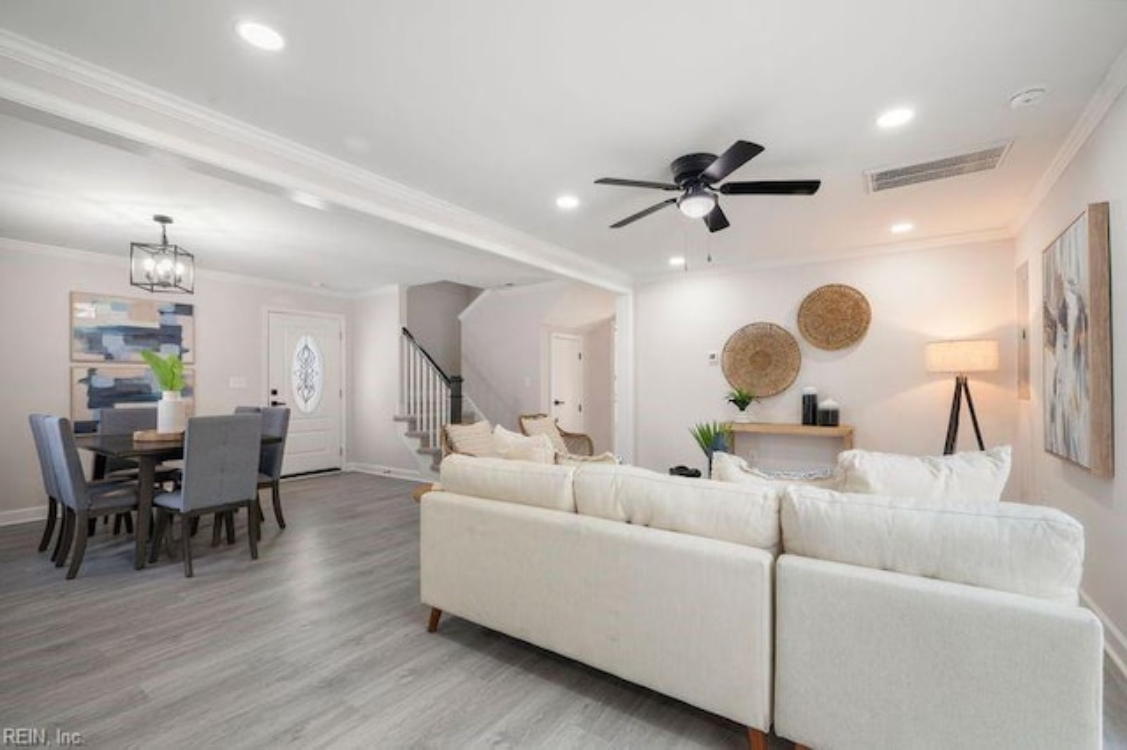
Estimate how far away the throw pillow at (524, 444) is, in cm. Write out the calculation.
Opposite edges: (493, 439), (556, 452)
Real span: about 36.9 cm
Apparent span = sqrt((556 - 493)^2 + (452 - 439)^2) = 64 px
Focal length: about 500 px
Distance = focal length * real span / apparent span = 500 * 36.9 / 64 = 288.3 cm
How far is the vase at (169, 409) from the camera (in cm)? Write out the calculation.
Opposite edges: (171, 390), (171, 433)
Real span: about 33.6 cm
Apparent span = 433 - 390 = 43 px
Distance = focal length * real span / apparent span = 500 * 33.6 / 43 = 390.7 cm
